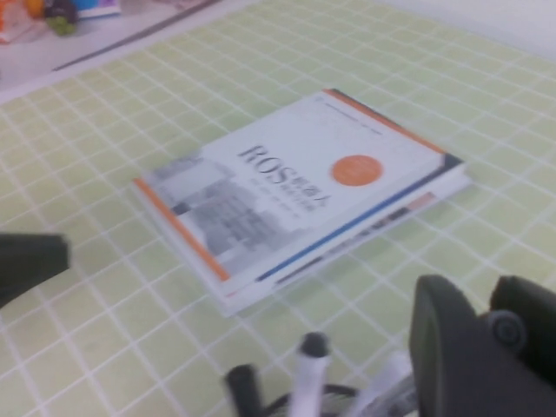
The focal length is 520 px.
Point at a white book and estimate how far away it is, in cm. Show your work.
Pixel: (269, 195)
Edge pixels: (175, 245), (411, 133)
Apparent size = √((411 - 175)² + (245 - 133)²) = 261 px
Physical size ≈ 27.1 cm
Distance = focal length · physical size / apparent size = 520 · 27.1 / 261 = 54.0 cm
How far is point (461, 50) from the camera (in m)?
0.756
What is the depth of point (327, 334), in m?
0.426
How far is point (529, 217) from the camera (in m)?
0.500
